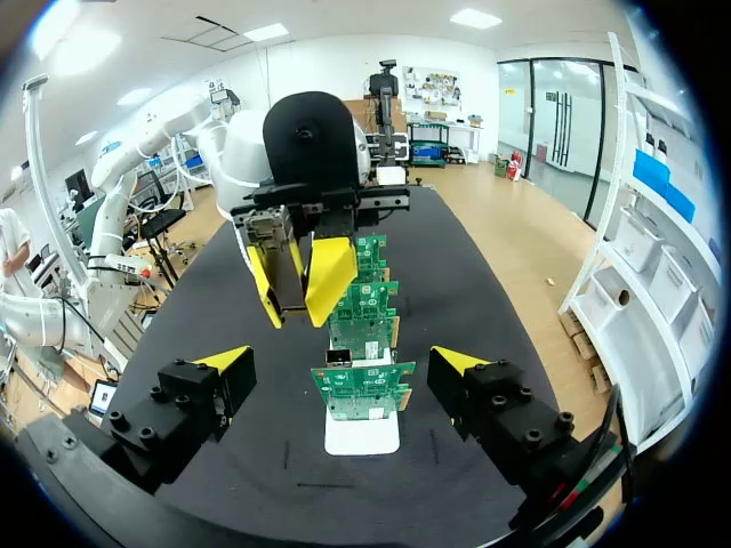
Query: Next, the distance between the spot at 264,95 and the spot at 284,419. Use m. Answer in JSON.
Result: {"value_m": 3.996}
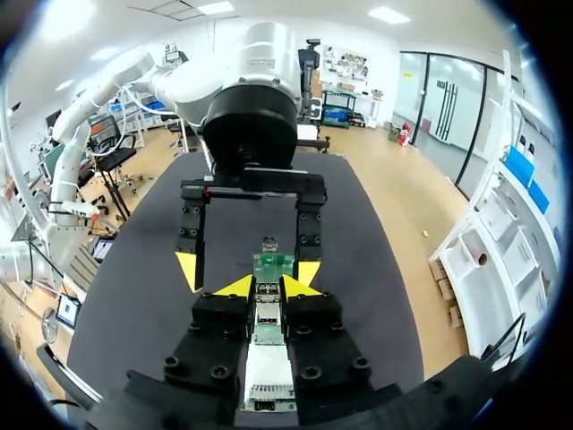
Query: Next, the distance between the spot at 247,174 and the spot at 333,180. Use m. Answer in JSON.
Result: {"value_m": 0.453}
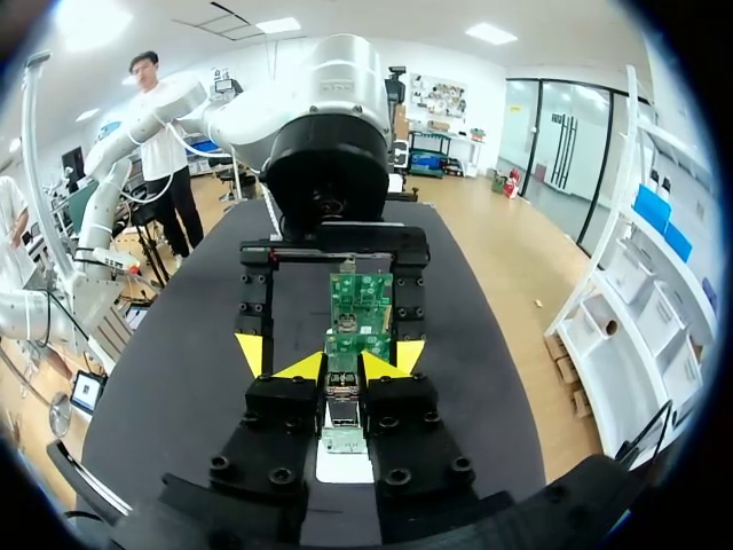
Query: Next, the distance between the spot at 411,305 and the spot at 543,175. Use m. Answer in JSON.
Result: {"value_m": 4.329}
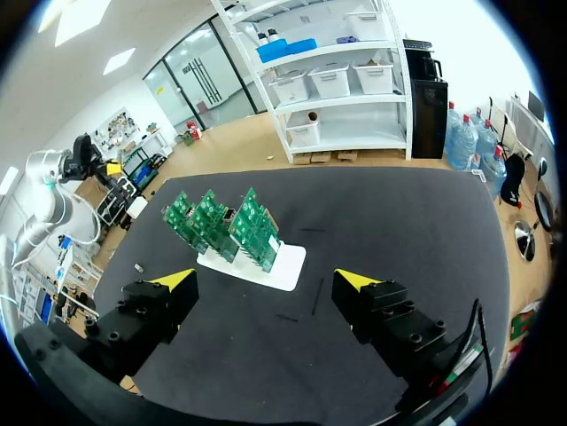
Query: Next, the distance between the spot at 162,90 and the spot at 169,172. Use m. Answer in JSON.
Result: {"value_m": 2.219}
